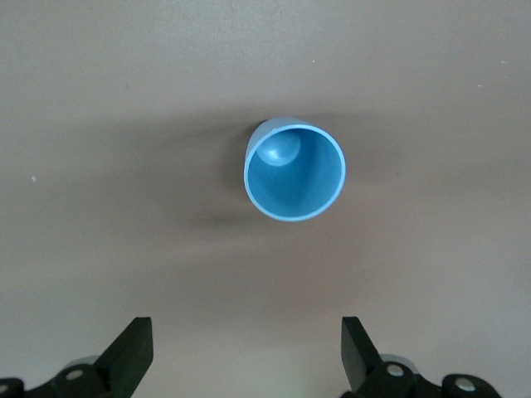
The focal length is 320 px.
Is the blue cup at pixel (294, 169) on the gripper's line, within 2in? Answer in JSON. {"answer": false}
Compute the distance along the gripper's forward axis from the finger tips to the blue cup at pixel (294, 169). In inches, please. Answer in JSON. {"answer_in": 7.1}
